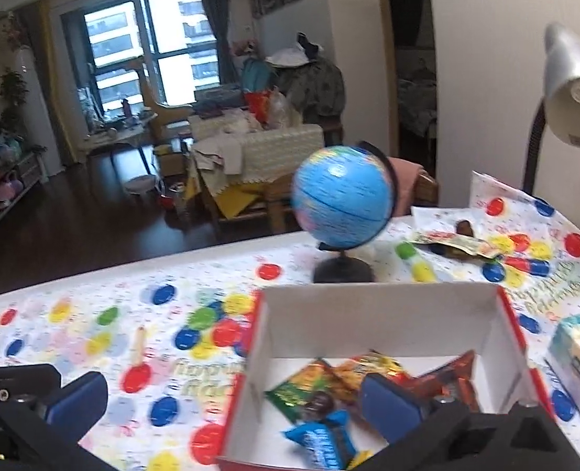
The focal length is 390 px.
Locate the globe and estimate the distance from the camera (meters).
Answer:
(340,205), 0.485 meters

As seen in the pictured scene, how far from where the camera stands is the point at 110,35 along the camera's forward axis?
4086 millimetres

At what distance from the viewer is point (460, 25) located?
36.76 inches

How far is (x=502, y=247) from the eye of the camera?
61.4cm

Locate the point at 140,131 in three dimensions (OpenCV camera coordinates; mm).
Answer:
(-1344, -996, 3352)

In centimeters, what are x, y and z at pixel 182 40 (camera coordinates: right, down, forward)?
(-124.7, -248.2, 432.9)

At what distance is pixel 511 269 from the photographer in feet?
1.851

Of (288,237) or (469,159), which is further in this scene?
(469,159)

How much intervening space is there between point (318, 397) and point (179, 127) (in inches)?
180.54

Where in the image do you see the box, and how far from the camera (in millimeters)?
(380, 310), 426 millimeters

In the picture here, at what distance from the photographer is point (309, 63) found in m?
2.073

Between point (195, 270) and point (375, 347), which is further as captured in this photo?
point (195, 270)

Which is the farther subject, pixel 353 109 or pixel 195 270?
pixel 353 109

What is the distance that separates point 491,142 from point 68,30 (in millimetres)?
4970

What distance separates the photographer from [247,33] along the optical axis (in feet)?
14.164

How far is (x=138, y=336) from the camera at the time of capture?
1.717 feet

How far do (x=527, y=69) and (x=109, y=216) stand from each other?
287.1cm

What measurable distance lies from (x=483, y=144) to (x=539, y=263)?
0.555m

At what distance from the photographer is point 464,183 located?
1.139 meters
